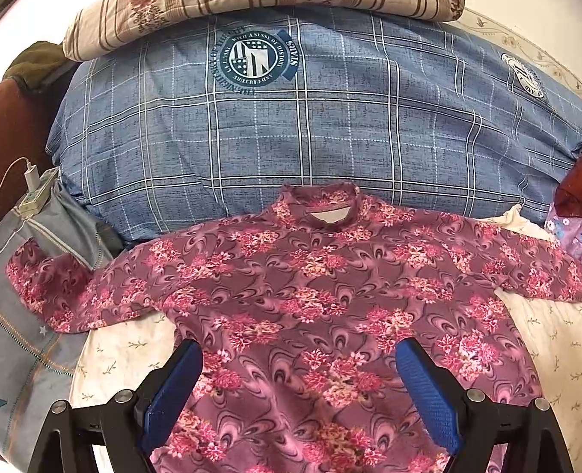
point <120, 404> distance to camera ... 5.6 cm
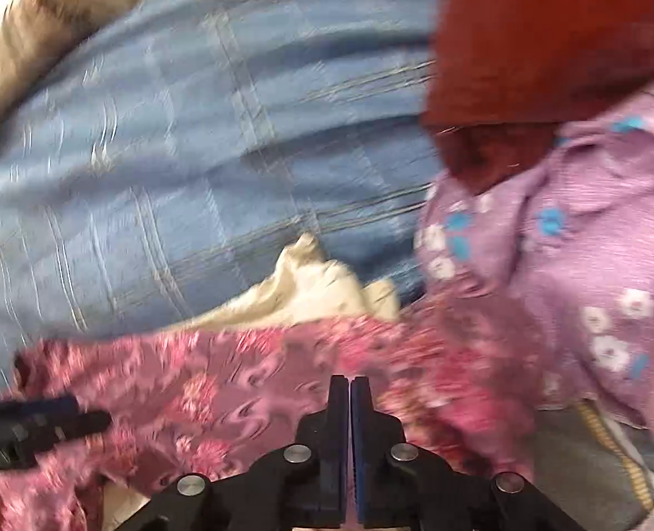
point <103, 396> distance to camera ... 25.4 cm
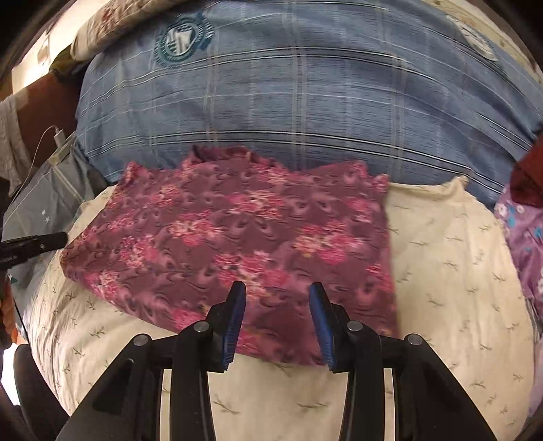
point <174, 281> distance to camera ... 19.0 cm
